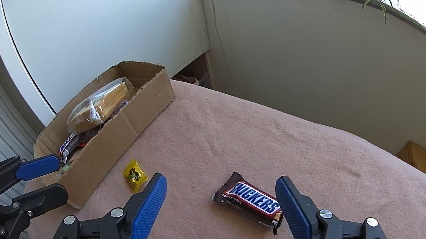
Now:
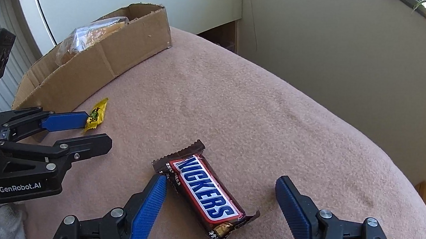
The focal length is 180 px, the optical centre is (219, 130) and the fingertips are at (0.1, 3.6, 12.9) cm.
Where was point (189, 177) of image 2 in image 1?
[245, 196]
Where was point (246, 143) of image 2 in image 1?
[267, 163]
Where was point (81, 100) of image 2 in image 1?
[113, 163]
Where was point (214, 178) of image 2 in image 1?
[259, 190]
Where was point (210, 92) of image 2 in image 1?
[228, 134]
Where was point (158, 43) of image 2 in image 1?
[165, 99]
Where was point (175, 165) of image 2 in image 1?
[230, 192]
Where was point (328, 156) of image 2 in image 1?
[320, 154]
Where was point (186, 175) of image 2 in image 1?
[243, 195]
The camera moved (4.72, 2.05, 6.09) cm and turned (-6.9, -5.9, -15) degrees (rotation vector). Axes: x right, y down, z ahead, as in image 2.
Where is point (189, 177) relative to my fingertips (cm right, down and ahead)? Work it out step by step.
In image 1: (245, 196)
Lens distortion: small
Without the rotation = (245, 196) rotated by (6.9, 5.9, 15) degrees = (248, 180)
Disparity in x = 248 − 189 = 59 px
Pixels from centre = 248 − 219 = 29 px
Depth = (focal length × move right − pixels from centre × move ahead) / disparity = (180 × 4.72 − 29 × 6.09) / 59 = (849.6 − 176.61) / 59 = 672.99 / 59 = 11.4 cm
Right of the camera = (x − centre x) × depth / focal length = (189 − 219) × 11.4 / 180 = -1.9 cm
Down from the camera = (y − centre y) × depth / focal length = (177 − 130) × 11.4 / 180 = 3.0 cm
Offset = (right, down, depth) − fingertips = (-1.9, 3.0, 11.4) − (0.1, 3.6, 12.9) = (-2.0, -0.6, -1.5) cm
Between the fingers? maybe
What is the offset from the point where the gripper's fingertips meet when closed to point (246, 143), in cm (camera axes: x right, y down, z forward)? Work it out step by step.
In image 1: (267, 163)
Lens distortion: small
Without the rotation = (267, 163) rotated by (6.9, 5.9, 15) degrees = (279, 156)
Disparity in x = 279 − 246 = 33 px
Pixels from centre = 279 − 219 = 60 px
Depth = (focal length × move right − pixels from centre × move ahead) / disparity = (180 × 4.72 − 60 × 6.09) / 33 = (849.6 − 365.4) / 33 = 484.2 / 33 = 14.7 cm
Right of the camera = (x − centre x) × depth / focal length = (246 − 219) × 14.7 / 180 = 2.2 cm
Down from the camera = (y − centre y) × depth / focal length = (143 − 130) × 14.7 / 180 = 1.1 cm
Offset = (right, down, depth) − fingertips = (2.2, 1.1, 14.7) − (0.1, 3.6, 12.9) = (2.1, -2.5, 1.8) cm
Between the fingers? no
